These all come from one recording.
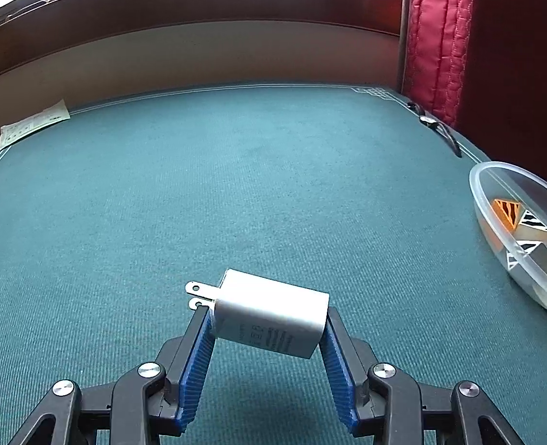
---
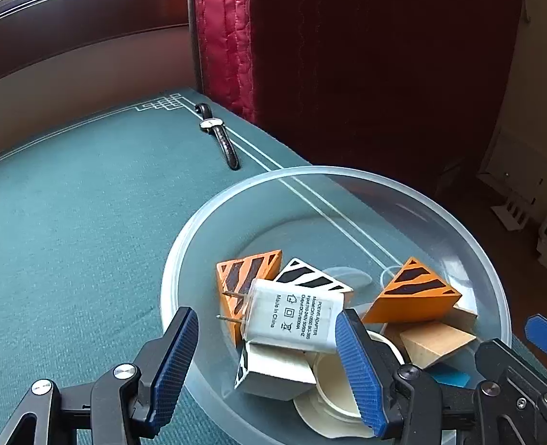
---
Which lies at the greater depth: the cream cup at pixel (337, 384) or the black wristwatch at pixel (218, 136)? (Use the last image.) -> black wristwatch
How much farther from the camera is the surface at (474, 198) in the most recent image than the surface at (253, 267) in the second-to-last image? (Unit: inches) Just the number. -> 52.6
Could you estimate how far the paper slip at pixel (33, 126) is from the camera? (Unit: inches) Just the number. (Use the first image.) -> 14.3
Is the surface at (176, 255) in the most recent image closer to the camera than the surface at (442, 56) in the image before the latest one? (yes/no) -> Yes.
